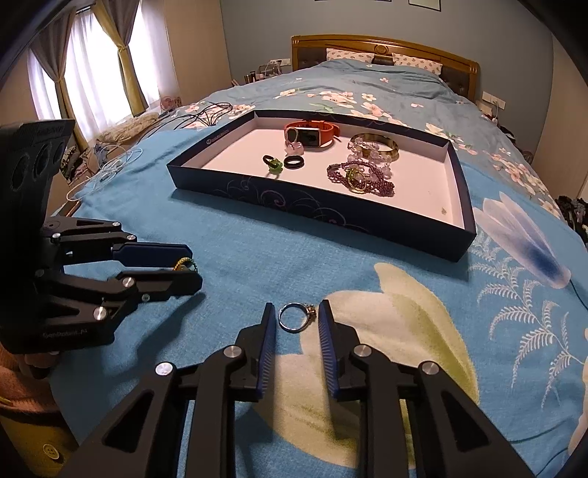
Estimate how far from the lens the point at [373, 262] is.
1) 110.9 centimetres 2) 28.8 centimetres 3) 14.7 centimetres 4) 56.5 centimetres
3) 14.7 centimetres

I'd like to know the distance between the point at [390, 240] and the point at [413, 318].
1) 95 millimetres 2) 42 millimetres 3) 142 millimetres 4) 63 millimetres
4) 63 millimetres

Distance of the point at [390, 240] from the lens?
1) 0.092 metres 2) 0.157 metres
2) 0.157 metres

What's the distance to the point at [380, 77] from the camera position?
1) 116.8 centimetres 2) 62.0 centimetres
1) 116.8 centimetres

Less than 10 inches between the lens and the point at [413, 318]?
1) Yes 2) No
1) Yes

